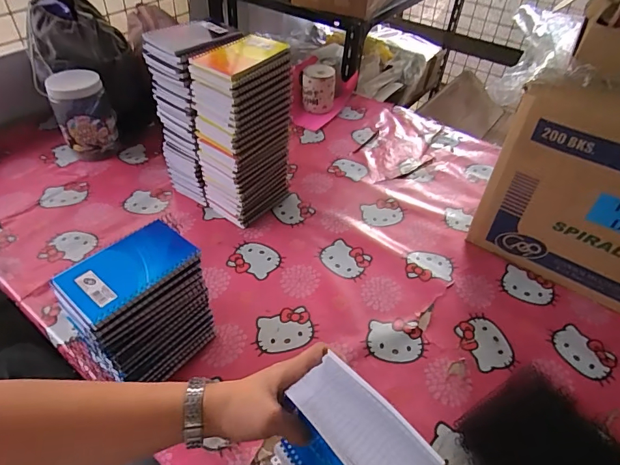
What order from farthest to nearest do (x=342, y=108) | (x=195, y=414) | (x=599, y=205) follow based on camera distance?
1. (x=342, y=108)
2. (x=599, y=205)
3. (x=195, y=414)

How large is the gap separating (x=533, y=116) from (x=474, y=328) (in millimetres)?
305

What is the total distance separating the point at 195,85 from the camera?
610 mm

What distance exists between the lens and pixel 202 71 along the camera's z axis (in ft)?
1.911

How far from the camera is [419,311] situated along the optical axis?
63.5cm

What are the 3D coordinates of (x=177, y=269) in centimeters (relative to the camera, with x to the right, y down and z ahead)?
(-14.4, 4.1, 45.5)

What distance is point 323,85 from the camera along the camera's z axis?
1009mm

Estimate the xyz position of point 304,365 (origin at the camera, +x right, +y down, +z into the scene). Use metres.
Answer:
(-0.005, 0.125, 0.395)

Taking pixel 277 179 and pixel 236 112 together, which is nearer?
pixel 236 112

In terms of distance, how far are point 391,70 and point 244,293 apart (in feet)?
3.226

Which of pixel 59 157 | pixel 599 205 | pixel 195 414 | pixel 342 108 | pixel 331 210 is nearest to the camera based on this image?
pixel 195 414

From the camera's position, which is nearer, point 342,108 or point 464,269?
point 464,269

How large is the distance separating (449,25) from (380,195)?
1264 millimetres

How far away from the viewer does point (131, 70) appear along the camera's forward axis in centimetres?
87.1

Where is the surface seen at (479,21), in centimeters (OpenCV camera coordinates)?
(68.2, -84.7, 168.7)

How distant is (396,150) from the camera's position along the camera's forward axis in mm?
956

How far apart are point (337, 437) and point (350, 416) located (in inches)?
0.85

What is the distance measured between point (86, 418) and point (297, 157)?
0.669 m

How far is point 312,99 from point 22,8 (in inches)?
25.68

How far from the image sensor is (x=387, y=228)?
76.9cm

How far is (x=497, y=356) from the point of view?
23.15 inches

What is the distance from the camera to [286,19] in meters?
1.525
